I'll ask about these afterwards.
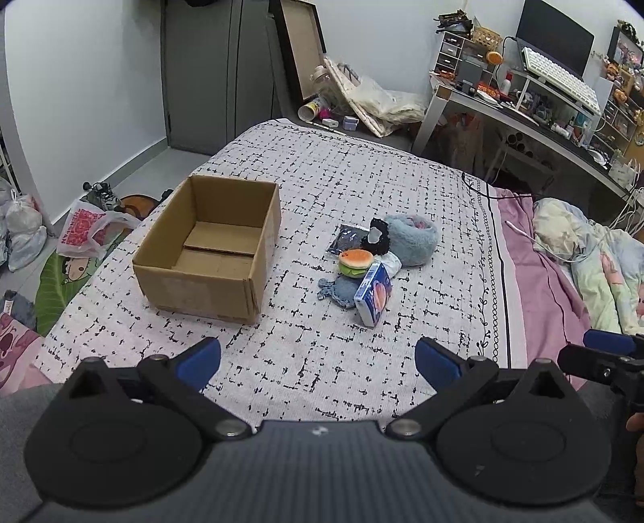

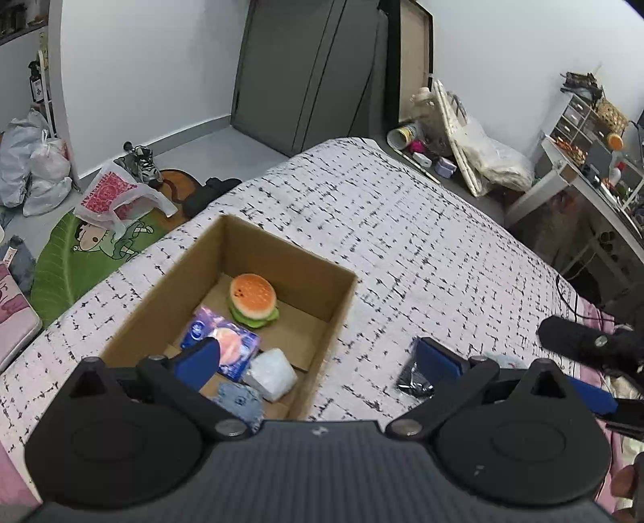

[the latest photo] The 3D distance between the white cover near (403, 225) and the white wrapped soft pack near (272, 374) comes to 13.8 inches.
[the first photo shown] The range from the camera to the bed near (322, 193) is 23.7 inches.
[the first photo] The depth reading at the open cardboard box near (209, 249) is 18.1 inches.
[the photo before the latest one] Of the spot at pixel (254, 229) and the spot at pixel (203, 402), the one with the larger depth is the spot at pixel (254, 229).
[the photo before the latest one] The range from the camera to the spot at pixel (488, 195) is 27.9 inches.
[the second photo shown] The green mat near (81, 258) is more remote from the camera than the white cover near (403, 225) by 10.9 inches.
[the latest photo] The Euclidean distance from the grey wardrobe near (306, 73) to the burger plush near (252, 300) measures 48.4 inches.
